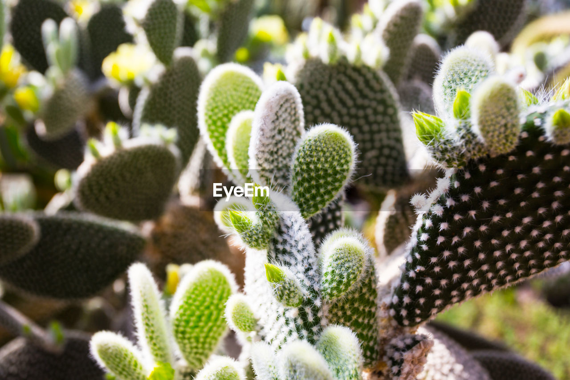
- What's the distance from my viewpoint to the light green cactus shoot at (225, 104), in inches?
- Approximately 15.2 inches.
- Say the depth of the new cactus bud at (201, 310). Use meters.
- I'd say 0.359 meters.
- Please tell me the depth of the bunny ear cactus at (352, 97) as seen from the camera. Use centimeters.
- It's roughly 46.2 centimeters from the lens.
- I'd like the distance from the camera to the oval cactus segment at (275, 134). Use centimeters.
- Its depth is about 34.1 centimeters.
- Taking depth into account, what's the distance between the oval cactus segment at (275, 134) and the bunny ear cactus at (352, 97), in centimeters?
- ~14.0 centimeters
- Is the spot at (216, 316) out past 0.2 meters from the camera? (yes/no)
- yes
